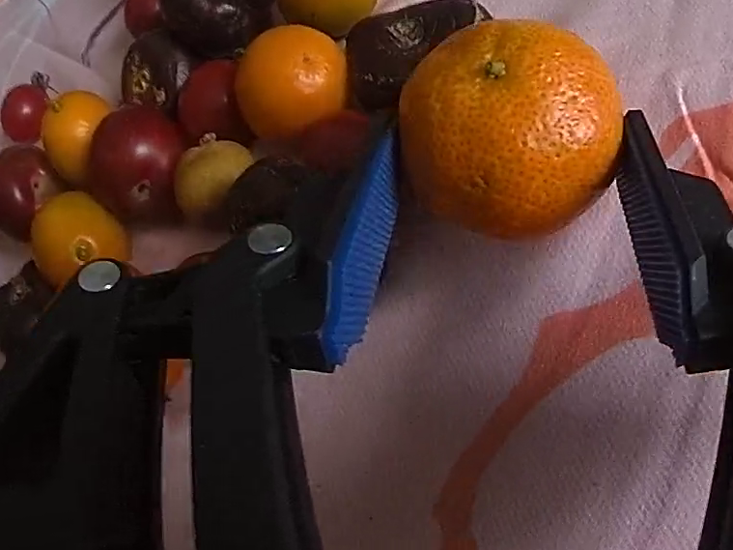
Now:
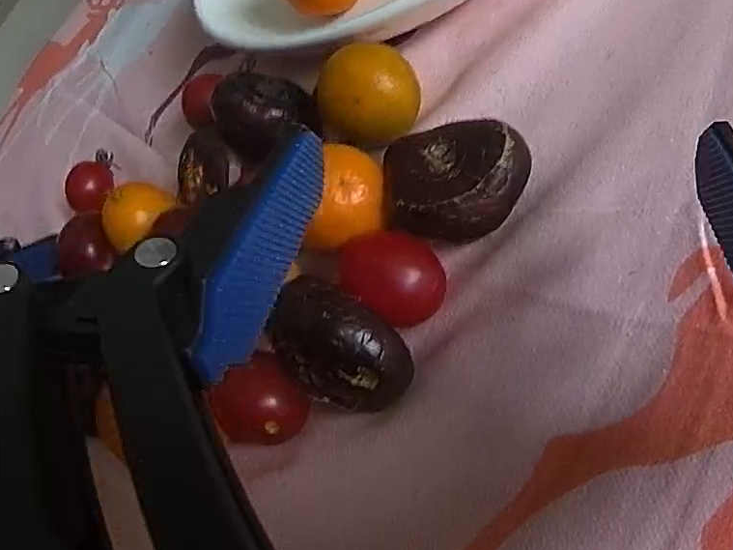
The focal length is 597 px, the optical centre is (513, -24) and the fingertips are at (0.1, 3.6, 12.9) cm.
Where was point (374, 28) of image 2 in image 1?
out of view
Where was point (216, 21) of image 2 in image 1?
out of view
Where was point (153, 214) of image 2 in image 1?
[93, 123]
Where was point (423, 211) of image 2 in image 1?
[392, 83]
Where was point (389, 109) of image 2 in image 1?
out of view
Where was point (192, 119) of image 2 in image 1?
[135, 27]
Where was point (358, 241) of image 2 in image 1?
[322, 118]
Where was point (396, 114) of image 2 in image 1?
out of view
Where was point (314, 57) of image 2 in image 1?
out of view
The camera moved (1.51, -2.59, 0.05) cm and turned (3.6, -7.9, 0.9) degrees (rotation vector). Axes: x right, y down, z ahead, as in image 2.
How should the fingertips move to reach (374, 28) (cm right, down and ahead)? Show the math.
In image 1: out of view, so can't triangulate
Estimated depth ≈ 21.3 cm
Right of the camera = (x − centre x) × depth / focal length = (374 − 513) × 21.3 / 597 = -5.0 cm
Down from the camera = (y − centre y) × depth / focal length = (28 − (-24)) × 21.3 / 597 = 1.9 cm
From the fingertips = (right, down, depth) − fingertips = (-5.0, 1.9, 21.3) − (0.1, 3.6, 12.9) = (-5.1, -1.7, 8.4) cm
Is that point where the fingertips would close? no
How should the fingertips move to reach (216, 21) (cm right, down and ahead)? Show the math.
In image 1: out of view, so can't triangulate
Estimated depth ≈ 26.7 cm
Right of the camera ≈ -14.6 cm
Down from the camera ≈ 2.2 cm
From the fingertips = (right, down, depth) − fingertips = (-14.6, 2.2, 26.7) − (0.1, 3.6, 12.9) = (-14.7, -1.4, 13.8) cm
Is that point where the fingertips would close? no
